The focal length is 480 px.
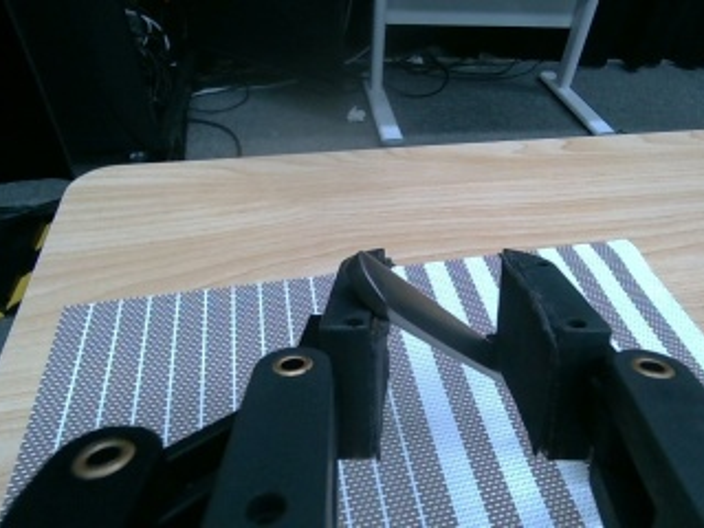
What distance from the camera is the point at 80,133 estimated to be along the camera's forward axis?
1233 mm

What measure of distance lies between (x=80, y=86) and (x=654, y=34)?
6.870 ft

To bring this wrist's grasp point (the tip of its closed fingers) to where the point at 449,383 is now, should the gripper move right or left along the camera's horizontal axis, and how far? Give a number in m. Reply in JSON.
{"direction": "right", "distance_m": 0.023}

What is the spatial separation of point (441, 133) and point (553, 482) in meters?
1.471

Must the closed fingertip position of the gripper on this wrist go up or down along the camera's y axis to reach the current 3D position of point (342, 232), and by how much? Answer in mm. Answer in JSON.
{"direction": "up", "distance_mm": 26}

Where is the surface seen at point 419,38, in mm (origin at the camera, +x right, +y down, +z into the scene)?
(277, -919, 1928)

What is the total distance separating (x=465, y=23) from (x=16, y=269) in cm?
146.2

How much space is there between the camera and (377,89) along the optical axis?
1629mm

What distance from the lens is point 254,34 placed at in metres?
1.509

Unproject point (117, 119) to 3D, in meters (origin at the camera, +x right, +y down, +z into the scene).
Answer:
(-0.570, -0.354, 1.228)

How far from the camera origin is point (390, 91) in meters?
1.727

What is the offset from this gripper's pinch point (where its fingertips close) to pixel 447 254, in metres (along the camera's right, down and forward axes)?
(0.033, -0.013, 0.149)

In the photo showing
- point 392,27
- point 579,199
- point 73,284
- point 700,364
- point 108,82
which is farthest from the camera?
point 392,27

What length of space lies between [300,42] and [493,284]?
1389 millimetres

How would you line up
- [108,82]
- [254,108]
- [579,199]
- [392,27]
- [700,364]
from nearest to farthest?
[700,364] < [579,199] < [108,82] < [254,108] < [392,27]

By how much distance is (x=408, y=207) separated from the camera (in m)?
0.289

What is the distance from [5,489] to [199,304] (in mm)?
96

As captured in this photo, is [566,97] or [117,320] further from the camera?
[566,97]

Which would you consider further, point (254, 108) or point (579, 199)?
point (254, 108)

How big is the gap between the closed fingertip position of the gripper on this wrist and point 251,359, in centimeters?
12.6

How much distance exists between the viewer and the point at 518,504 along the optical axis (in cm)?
17.0

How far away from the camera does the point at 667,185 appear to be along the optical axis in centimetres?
31.2

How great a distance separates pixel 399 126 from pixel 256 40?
515mm

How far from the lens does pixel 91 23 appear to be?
41.96 inches

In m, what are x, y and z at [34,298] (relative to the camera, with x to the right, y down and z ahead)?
(-0.149, 0.016, 0.239)

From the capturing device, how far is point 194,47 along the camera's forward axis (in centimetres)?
164.7

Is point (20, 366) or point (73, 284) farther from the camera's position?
point (73, 284)
